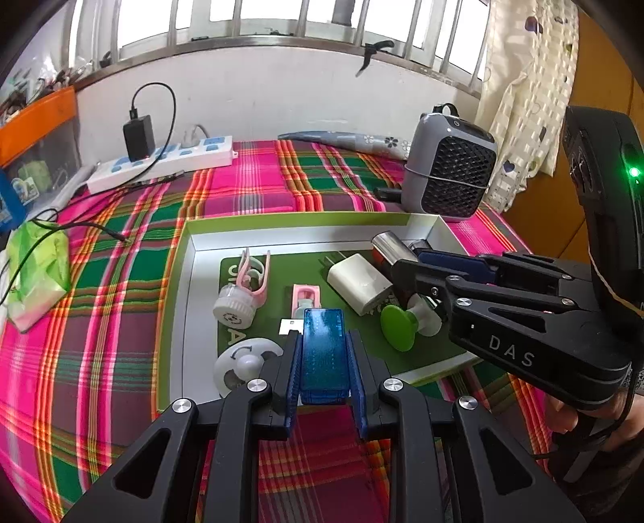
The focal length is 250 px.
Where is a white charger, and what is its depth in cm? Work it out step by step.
Pixel: (354, 278)
Edge pixels: (339, 262), (379, 303)
Span in pixels = sqrt((379 - 339)^2 + (303 - 262)^2) = 57 px
Physical span ≈ 4.3 cm
Distance from the camera = focal length * physical span / span in pixels = 250 * 4.3 / 57 = 18.9 cm
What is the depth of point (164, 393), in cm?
9.9
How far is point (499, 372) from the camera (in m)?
0.159
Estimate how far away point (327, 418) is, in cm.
13.1
